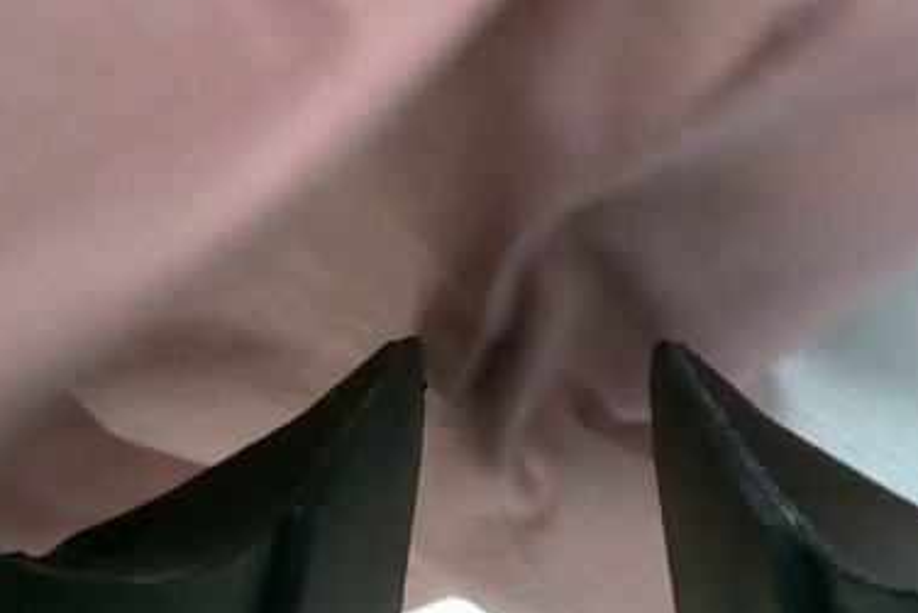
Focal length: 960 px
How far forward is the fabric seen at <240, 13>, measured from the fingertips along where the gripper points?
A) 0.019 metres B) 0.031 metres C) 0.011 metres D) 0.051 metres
B) 0.031 metres

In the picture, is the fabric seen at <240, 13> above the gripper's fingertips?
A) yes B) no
A) yes

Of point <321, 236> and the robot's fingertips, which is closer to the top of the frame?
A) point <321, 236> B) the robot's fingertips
A) point <321, 236>

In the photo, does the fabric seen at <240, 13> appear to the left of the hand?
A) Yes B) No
A) Yes

